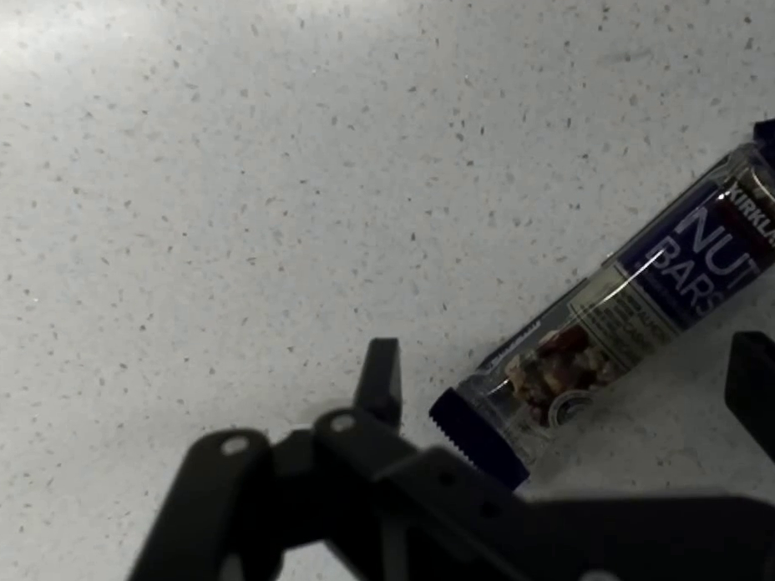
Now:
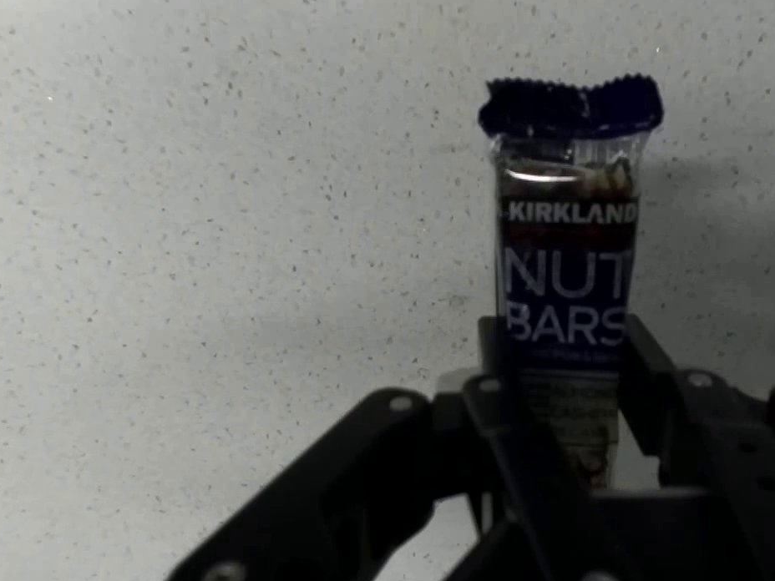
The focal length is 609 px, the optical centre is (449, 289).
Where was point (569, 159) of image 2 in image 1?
moved
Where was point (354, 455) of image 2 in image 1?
on the gripper
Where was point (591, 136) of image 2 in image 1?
moved
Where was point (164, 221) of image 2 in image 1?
[243, 187]
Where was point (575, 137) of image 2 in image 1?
moved
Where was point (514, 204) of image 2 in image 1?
moved
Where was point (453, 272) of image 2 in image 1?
[627, 224]
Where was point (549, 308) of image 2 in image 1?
moved
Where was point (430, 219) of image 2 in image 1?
[596, 155]
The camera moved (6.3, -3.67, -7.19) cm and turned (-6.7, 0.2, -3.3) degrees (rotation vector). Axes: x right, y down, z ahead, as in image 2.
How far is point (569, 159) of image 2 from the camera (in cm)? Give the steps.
Same point in image 1: it moved, so can't triangulate
Estimated depth ≈ 13.6 cm
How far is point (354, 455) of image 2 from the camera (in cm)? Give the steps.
Same point in image 1: it moves with the camera, so can't triangulate
Estimated depth ≈ 10.4 cm
